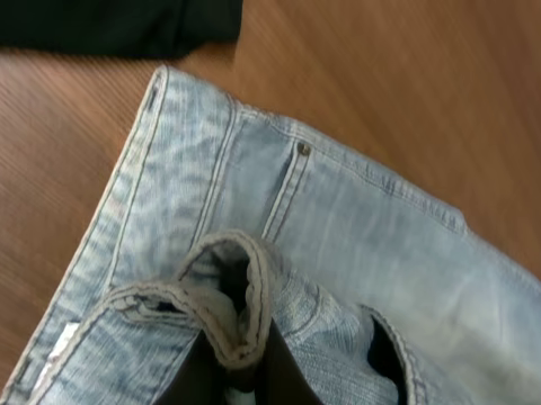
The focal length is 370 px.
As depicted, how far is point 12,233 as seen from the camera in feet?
0.527

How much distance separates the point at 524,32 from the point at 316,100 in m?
0.232

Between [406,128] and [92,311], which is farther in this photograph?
[406,128]

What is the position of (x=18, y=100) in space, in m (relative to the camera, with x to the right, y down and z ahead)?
(-0.114, -0.046, 0.157)

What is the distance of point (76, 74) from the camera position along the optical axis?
0.551 feet

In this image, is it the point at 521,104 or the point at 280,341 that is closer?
the point at 280,341

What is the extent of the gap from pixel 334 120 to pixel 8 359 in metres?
0.225

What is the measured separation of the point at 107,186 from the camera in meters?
0.179

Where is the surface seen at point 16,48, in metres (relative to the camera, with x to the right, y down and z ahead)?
(-0.114, -0.069, 0.155)

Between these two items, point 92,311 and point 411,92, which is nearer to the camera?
point 92,311

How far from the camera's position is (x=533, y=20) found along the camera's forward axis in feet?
1.109

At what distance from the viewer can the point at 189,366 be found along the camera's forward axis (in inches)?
2.56

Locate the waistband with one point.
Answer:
[233, 304]

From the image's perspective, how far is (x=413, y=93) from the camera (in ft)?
0.906

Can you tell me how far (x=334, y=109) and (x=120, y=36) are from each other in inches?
5.40

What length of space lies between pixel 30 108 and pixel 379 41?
21.9cm

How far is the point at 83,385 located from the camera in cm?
18.0

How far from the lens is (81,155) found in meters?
0.172
